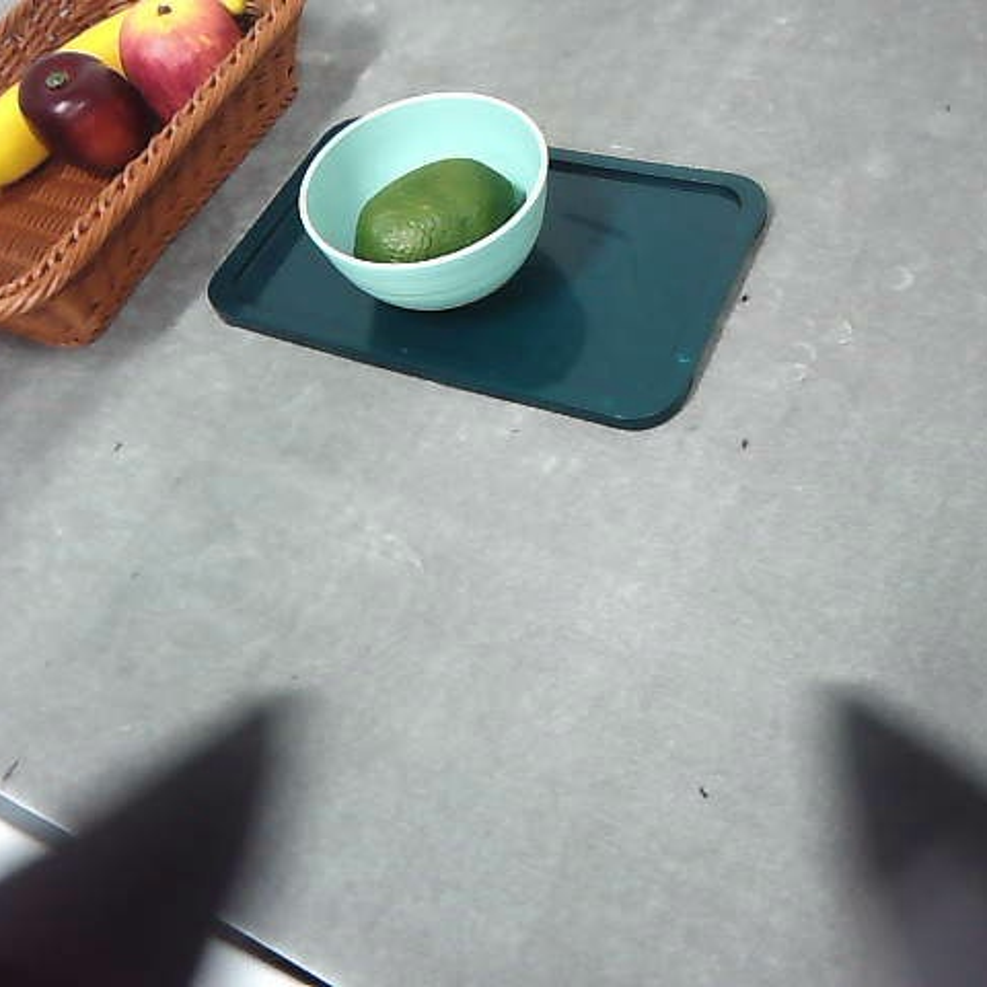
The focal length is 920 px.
Hey, is the hand aimed at the oval avocado at 432,210 to within about 0.04 m? No.
Hey, is the hand aimed at the pale turquoise ceramic bowl at 422,280 to within about 0.027 m? No.
What's the remaining forward stroke to the pale turquoise ceramic bowl at 422,280? Approx. 0.314 m.
